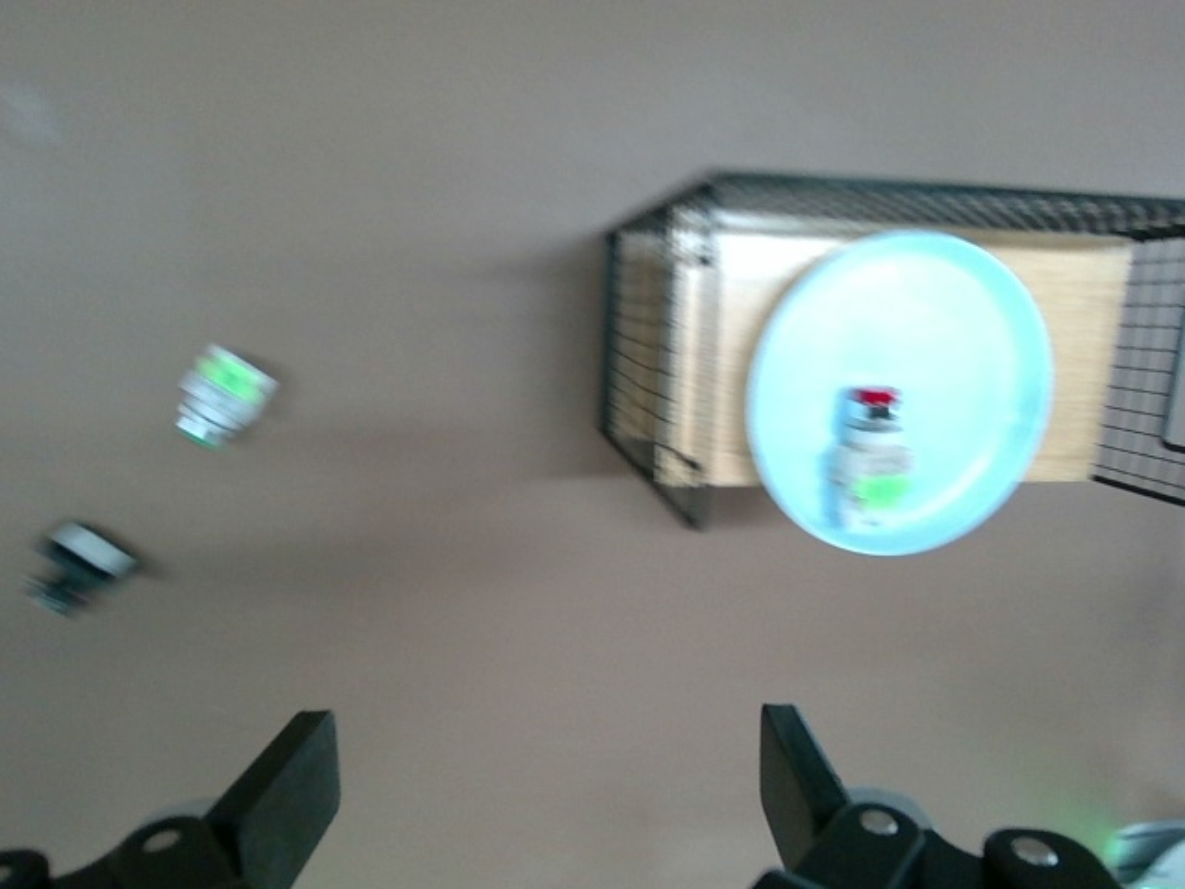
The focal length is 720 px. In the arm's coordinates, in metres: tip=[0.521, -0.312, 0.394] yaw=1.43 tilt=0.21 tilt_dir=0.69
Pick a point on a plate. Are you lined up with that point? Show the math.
Plate: pixel (963, 334)
Where the gripper would land: (502, 417)
Error right in the picture ~ 0.269 m
Error up in the picture ~ 0.066 m
Picture right, in the arm's axes = (cos(yaw), sin(yaw)) = (cos(1.43), sin(1.43)) = (0.140, 0.990)
Picture up, in the arm's axes = (-sin(yaw), cos(yaw)) = (-0.990, 0.140)
Move = error right * picture right + error up * picture up = 0.269 * (0.140, 0.990) + 0.066 * (-0.990, 0.140) = (-0.028, 0.276) m
Target = tip + move = (0.521, -0.312) + (-0.028, 0.276) = (0.493, -0.036) m
Length of the move = sqrt((-0.028)**2 + 0.276**2) = 0.277 m
Lined up (within 0.02 m)? 0.277 >= 0.02, so no
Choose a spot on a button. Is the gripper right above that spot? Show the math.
Button: pixel (876, 397)
Where the gripper would land: (502, 417)
Error right in the picture ~ 0.207 m
Error up in the picture ~ 0.033 m
Picture right, in the arm's axes = (cos(yaw), sin(yaw)) = (cos(1.43), sin(1.43)) = (0.140, 0.990)
Picture up, in the arm's axes = (-sin(yaw), cos(yaw)) = (-0.990, 0.140)
Move = error right * picture right + error up * picture up = 0.207 * (0.140, 0.990) + 0.033 * (-0.990, 0.140) = (-0.004, 0.210) m
Target = tip + move = (0.521, -0.312) + (-0.004, 0.210) = (0.517, -0.102) m
Length of the move = sqrt((-0.004)**2 + 0.210**2) = 0.210 m
Lined up (within 0.02 m)? 0.210 >= 0.02, so no
